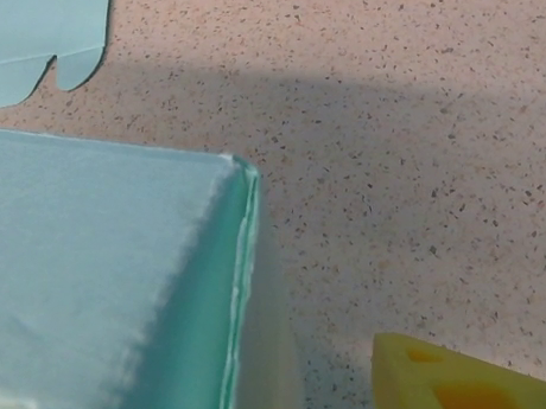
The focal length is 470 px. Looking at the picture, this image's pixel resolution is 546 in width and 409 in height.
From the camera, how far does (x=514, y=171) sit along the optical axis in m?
0.239

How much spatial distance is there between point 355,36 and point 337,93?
0.046m

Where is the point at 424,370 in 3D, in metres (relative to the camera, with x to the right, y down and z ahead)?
(0.024, 0.026, 0.073)

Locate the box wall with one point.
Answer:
[67,274]

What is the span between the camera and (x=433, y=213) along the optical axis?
0.241 metres

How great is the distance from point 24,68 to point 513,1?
0.345 m

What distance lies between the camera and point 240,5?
329 millimetres

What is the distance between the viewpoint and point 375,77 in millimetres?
281

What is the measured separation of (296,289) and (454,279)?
3.14 inches

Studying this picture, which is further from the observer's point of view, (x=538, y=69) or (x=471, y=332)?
(x=538, y=69)

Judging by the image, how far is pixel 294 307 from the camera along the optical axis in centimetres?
24.0

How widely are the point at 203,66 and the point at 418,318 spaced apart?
21.0 centimetres

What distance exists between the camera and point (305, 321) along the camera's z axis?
236 millimetres

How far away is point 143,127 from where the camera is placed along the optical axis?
307 millimetres

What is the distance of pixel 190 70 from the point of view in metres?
0.316

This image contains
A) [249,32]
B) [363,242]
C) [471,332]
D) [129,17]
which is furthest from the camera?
[129,17]

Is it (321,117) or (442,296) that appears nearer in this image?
(442,296)

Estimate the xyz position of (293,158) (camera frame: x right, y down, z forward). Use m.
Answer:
(0.013, -0.027, 0.273)
